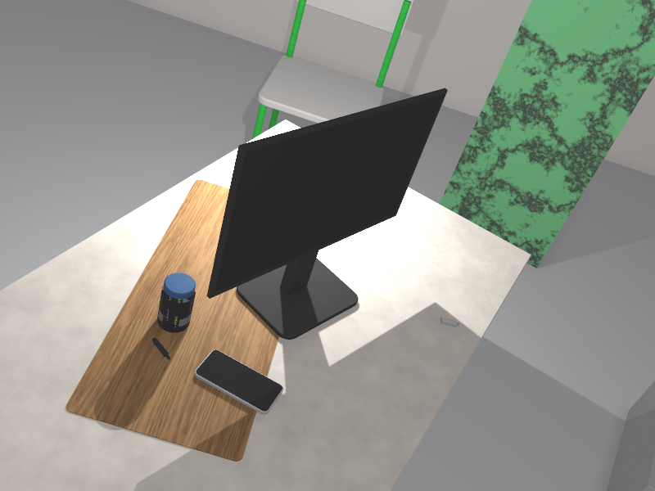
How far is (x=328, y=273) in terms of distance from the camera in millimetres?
1510

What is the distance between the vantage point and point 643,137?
3804 mm

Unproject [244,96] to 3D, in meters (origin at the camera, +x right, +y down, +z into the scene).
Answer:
(-0.405, -0.728, 3.420)

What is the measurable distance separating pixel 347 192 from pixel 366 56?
8.789 ft

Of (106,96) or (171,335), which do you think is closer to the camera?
(171,335)

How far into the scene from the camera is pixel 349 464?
3.863ft

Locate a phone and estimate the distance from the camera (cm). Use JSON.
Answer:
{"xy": [239, 381], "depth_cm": 123.5}

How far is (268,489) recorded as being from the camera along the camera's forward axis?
1104 millimetres

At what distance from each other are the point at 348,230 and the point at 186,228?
36.2cm

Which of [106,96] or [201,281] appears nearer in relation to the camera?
[201,281]

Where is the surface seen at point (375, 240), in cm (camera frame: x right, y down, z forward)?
(11.3, -1.3, 166.1)

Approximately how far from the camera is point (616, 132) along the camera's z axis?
8.337 feet

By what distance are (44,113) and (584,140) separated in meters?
2.147

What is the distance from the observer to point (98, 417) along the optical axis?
1.120 meters

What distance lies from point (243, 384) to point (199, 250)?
1.167 feet

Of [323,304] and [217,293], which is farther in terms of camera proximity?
[323,304]

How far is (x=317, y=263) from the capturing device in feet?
5.001

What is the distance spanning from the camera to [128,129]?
2956mm
